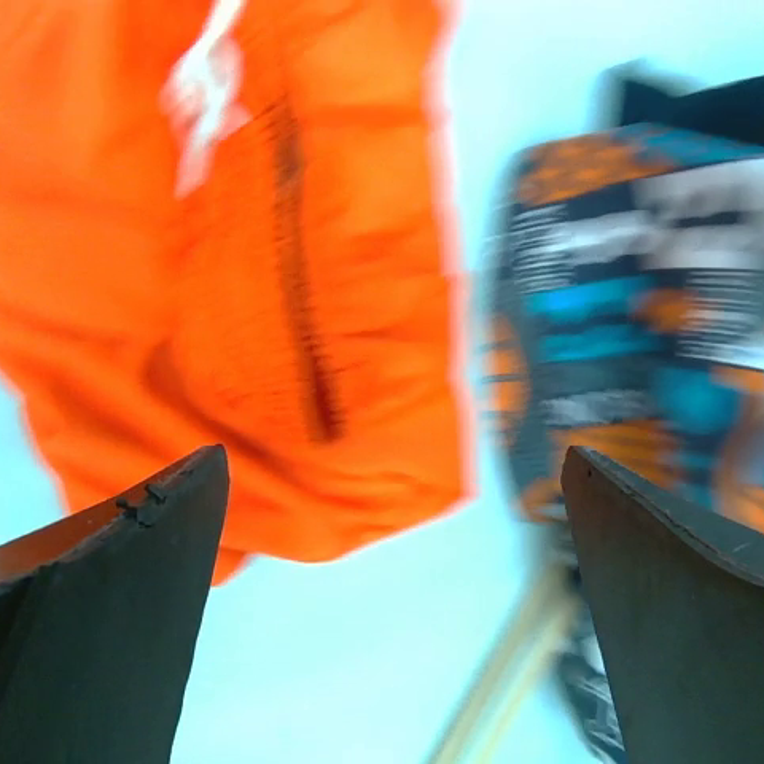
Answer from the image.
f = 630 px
The lateral offset of the white drawstring from the gripper fingertips is 79 mm to the left.
Ignoring sideways offset, the white drawstring is ahead of the fingertips along the approach axis by 165 mm.
